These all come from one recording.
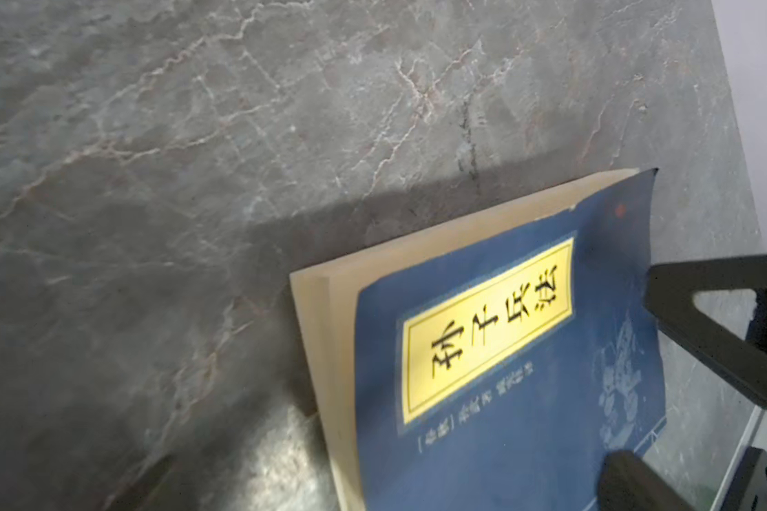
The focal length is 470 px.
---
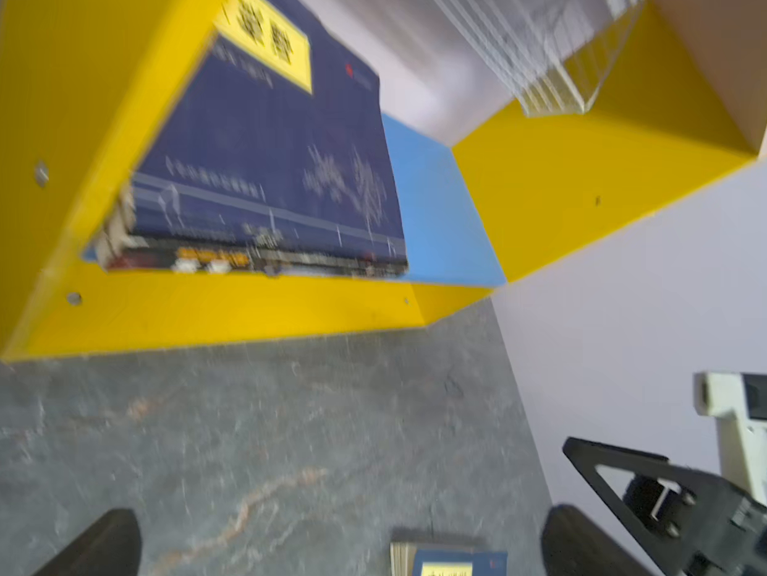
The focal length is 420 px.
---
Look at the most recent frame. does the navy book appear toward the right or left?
Left
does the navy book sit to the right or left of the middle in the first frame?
Right
